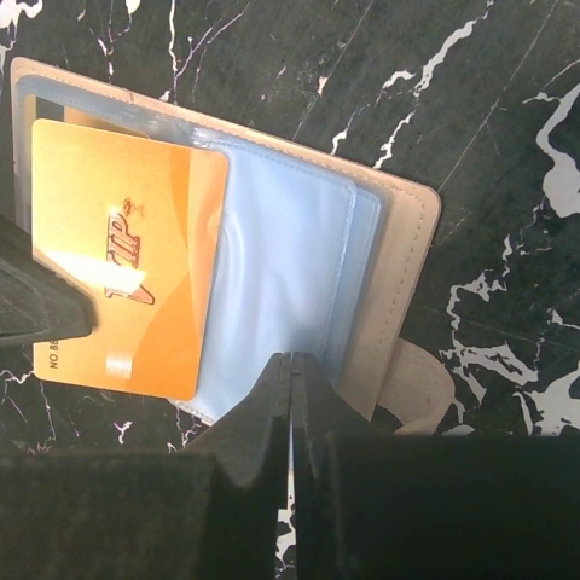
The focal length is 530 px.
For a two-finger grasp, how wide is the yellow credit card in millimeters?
53 millimeters
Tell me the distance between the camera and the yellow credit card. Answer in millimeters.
145 millimeters
